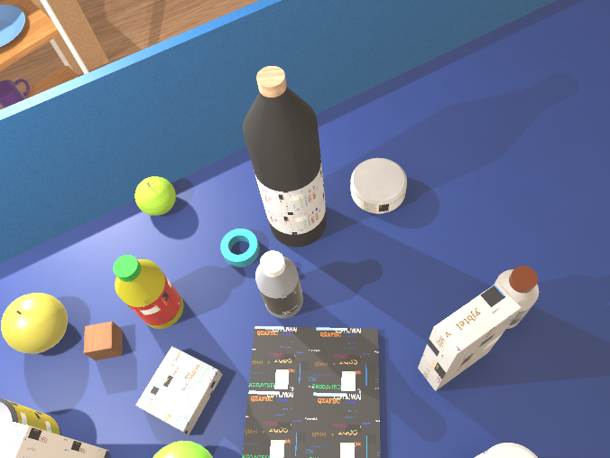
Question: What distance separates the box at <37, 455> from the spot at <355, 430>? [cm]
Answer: 35.5 centimetres

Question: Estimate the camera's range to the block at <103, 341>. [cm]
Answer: 73.0 centimetres

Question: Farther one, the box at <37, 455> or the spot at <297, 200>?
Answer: the spot at <297, 200>

